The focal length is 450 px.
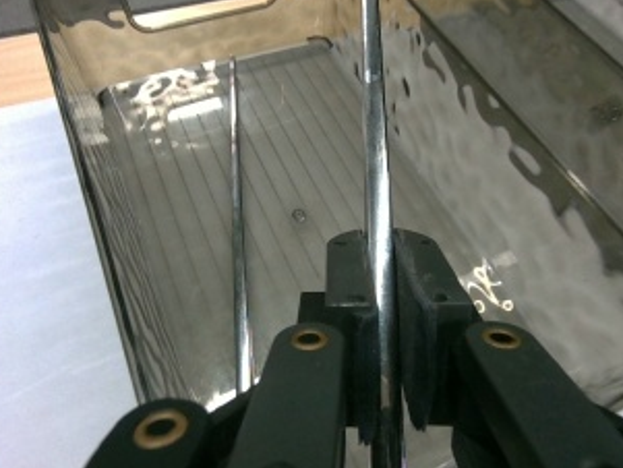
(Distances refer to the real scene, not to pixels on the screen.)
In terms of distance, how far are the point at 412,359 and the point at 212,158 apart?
190 mm

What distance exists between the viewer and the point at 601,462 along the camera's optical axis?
0.147ft

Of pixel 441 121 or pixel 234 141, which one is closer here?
pixel 441 121

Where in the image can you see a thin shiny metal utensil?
[373, 112]

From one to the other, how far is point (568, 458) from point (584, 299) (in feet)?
0.460

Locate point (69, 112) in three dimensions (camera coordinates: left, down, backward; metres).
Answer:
(0.084, -0.042, -0.161)

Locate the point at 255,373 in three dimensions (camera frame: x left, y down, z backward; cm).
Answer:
(2.3, 5.8, -18.7)

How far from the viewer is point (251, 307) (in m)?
0.202

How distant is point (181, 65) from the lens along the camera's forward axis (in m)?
0.282

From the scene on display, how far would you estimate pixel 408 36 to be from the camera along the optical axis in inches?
8.43

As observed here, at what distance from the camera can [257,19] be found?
27.6 centimetres

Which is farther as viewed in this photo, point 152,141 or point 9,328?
point 152,141

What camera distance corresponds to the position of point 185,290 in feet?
0.671

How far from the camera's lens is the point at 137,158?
0.244 meters

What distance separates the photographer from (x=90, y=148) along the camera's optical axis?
18.1 cm

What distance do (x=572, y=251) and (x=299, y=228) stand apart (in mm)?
121

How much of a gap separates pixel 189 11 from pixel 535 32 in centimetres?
18.7

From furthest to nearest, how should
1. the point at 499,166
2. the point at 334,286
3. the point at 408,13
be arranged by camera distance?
1. the point at 408,13
2. the point at 499,166
3. the point at 334,286
